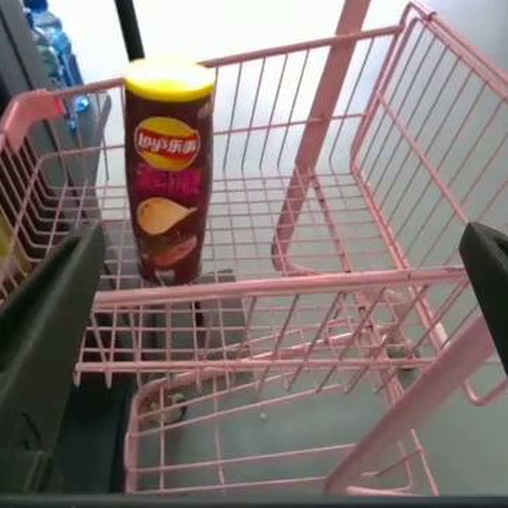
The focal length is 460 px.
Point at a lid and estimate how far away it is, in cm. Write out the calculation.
Position in the image: (164, 79)
Endpoints: (123, 78), (213, 82)
Size in the image = sqrt((213 - 123)^2 + (82 - 78)^2) = 90 px
Actual size: about 6.3 cm
Depth = focal length * actual size / size in the image = 460 * 6.3 / 90 = 32.2 cm
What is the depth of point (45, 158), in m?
0.521
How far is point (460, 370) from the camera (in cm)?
31.5
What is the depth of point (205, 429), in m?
0.875
